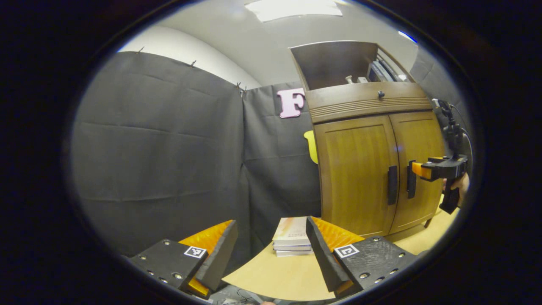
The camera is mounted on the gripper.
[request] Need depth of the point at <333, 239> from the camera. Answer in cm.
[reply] 7.5
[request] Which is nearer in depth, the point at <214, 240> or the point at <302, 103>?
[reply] point at <214, 240>
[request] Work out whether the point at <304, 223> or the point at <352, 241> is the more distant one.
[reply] point at <304, 223>
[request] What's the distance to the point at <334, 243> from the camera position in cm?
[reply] 7.0
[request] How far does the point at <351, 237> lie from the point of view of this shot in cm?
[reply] 7.0
